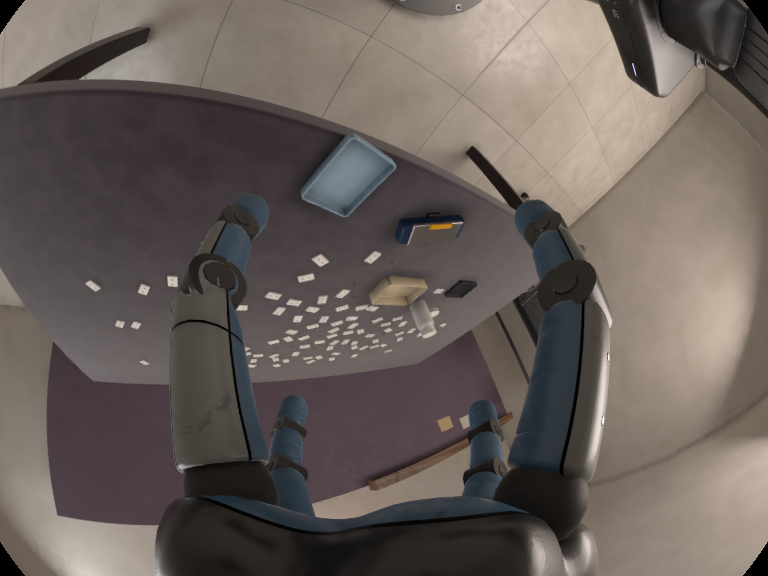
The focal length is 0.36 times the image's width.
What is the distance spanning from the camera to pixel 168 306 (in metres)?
0.48

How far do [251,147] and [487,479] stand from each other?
1.283ft

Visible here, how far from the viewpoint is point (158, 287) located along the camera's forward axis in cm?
42.4

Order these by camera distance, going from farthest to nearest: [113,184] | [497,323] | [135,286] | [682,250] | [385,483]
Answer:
1. [497,323]
2. [682,250]
3. [385,483]
4. [135,286]
5. [113,184]

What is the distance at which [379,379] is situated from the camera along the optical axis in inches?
66.66

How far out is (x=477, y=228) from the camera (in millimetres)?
608

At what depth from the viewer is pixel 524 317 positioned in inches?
67.93

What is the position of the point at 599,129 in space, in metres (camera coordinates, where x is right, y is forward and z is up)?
(1.505, 1.298, 1.107)

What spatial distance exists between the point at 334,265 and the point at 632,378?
2825 millimetres

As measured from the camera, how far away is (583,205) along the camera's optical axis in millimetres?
2111

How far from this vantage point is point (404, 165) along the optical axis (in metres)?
0.40

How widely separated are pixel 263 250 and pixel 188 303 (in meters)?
0.45

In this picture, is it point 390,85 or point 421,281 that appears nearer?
point 421,281

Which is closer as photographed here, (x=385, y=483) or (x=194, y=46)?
(x=194, y=46)

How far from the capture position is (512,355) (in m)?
2.87

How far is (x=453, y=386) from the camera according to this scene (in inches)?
78.70

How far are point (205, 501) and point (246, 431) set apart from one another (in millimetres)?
17

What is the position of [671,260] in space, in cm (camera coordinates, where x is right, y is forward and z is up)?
(256.1, 150.8, 24.5)

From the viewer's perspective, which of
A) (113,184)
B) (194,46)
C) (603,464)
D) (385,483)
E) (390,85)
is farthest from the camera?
(603,464)

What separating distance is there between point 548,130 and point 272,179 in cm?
165.4

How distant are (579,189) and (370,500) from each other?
9.970 feet

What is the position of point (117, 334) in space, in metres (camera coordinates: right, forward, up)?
(-0.697, 0.480, -0.122)

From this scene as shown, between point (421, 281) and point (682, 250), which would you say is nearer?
point (421, 281)
